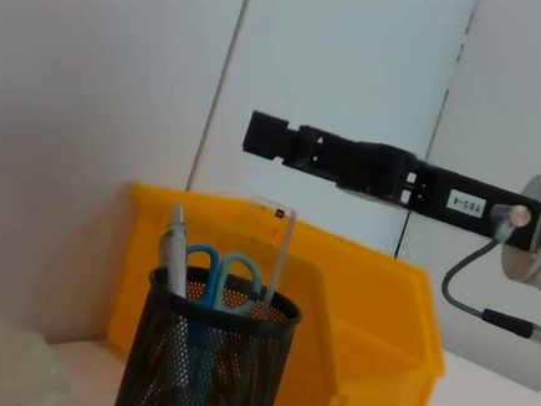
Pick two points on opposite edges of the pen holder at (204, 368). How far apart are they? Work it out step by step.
Actual size ≈ 7.6 cm
Edge pixels: (134, 344), (279, 384)
Size in the image = sqrt((279 - 134)^2 + (384 - 344)^2) = 150 px
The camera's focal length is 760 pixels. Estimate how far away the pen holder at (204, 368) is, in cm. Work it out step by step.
Depth = focal length * actual size / size in the image = 760 * 7.6 / 150 = 38.5 cm
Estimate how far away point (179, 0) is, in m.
0.548
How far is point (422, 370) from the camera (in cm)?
51.9
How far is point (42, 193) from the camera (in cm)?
50.2
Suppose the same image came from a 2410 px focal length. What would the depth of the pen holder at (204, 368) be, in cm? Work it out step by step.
Depth = focal length * actual size / size in the image = 2410 * 7.6 / 150 = 122.1 cm
